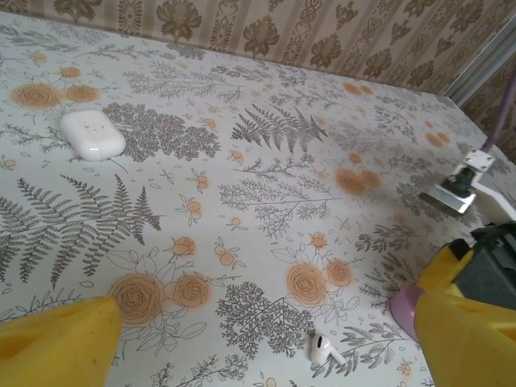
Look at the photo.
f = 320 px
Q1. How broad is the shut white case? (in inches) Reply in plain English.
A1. I'd estimate 1.8 inches.

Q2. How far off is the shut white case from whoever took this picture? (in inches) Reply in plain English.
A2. The depth is 11.3 inches.

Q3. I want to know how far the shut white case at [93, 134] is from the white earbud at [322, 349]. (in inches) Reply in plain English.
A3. It comes to 10.7 inches.

